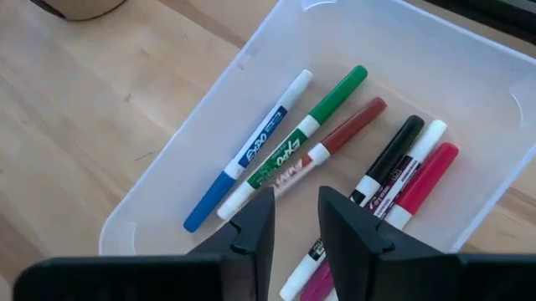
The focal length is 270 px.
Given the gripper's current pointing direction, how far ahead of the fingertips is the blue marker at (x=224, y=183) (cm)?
6.5 centimeters
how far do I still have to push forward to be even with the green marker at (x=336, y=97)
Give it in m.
0.079 meters
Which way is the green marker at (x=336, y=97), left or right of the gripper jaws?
right
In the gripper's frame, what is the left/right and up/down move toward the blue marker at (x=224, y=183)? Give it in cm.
left 4.4 centimeters; down 2.8 centimeters
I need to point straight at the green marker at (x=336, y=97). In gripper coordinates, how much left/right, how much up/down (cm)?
right 2.9 centimeters; up 2.7 centimeters
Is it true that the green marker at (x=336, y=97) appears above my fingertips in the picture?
yes
